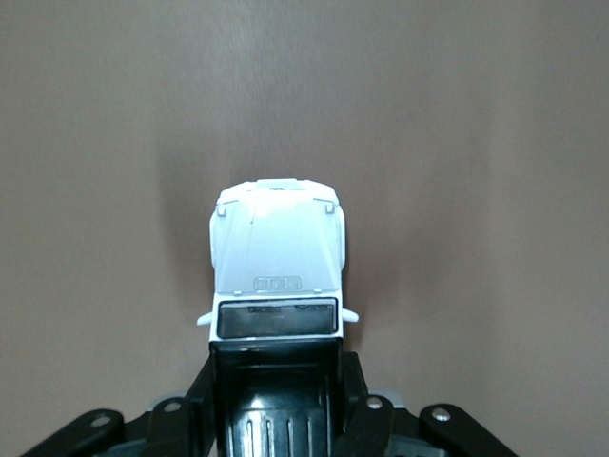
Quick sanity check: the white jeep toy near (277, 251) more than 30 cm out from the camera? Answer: no
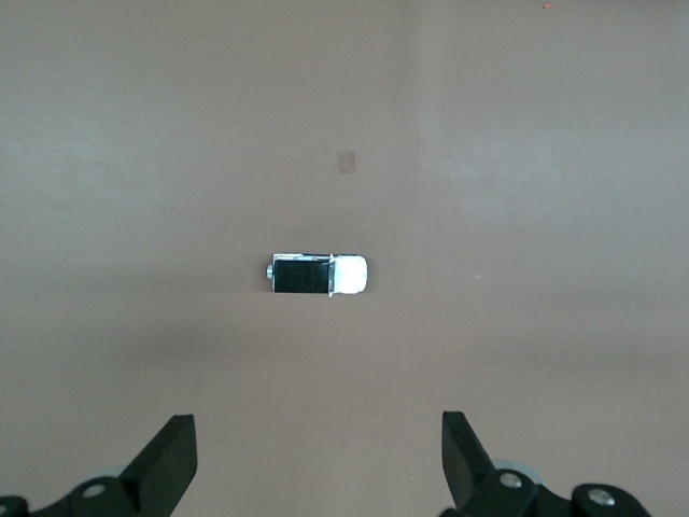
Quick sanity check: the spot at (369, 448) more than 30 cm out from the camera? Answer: yes
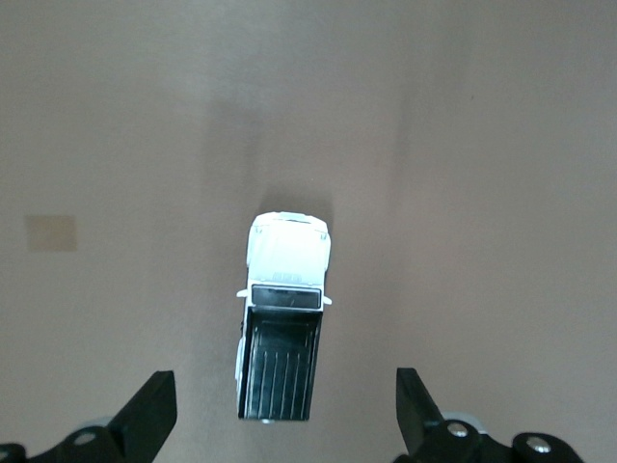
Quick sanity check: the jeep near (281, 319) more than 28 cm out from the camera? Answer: no
